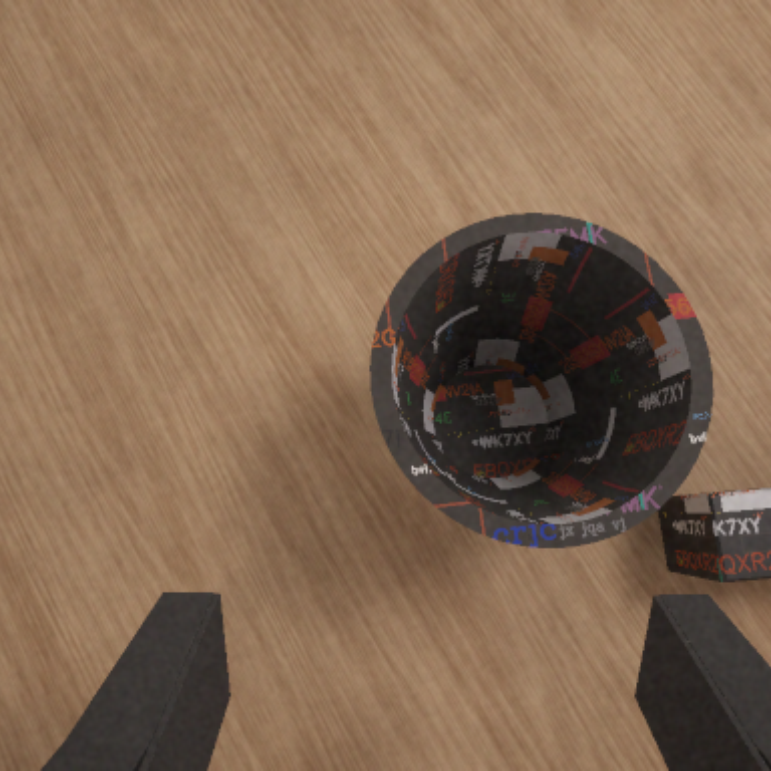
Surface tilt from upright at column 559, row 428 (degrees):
14 deg
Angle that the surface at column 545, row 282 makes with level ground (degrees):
81 deg
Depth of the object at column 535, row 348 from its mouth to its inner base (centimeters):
7 cm
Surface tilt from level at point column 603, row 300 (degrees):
82 deg
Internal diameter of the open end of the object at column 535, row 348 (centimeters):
7 cm
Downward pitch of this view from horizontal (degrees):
78 deg
